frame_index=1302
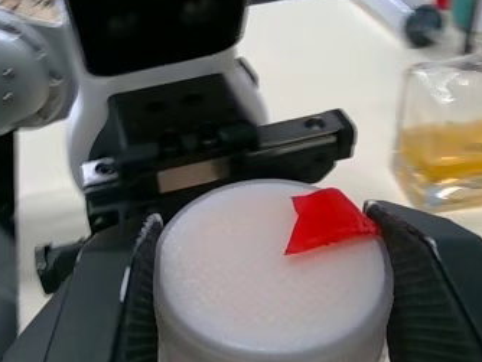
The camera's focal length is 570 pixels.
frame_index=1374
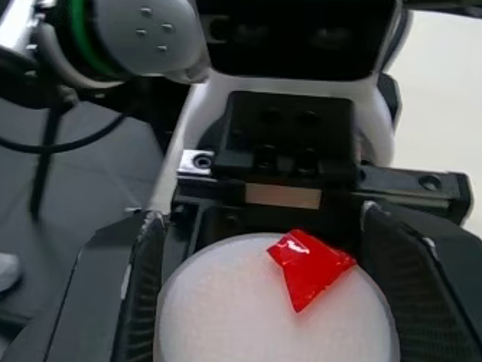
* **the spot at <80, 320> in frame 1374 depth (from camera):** 6.5 cm.
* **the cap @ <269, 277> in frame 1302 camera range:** 8.4 cm.
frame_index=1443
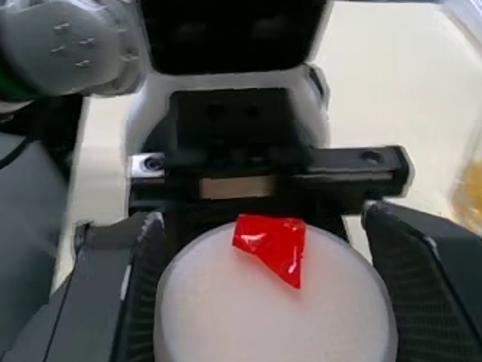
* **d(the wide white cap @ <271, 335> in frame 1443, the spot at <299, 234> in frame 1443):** 1.8 cm.
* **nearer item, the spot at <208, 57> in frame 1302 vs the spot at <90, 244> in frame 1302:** The spot at <90, 244> in frame 1302.
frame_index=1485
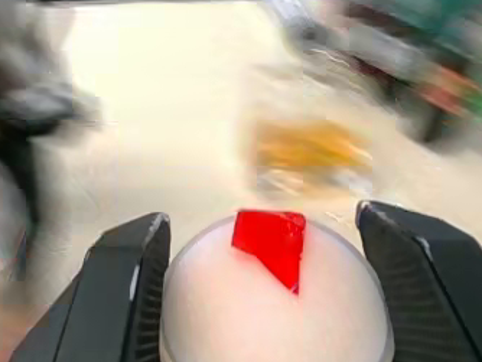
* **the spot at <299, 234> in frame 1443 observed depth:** 9.4 cm.
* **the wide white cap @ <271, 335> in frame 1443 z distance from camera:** 8.4 cm.
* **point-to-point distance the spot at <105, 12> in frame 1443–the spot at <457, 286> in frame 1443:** 19.8 cm.
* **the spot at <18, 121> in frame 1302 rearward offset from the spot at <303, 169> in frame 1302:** 8.9 cm.
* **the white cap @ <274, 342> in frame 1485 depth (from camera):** 8.2 cm.
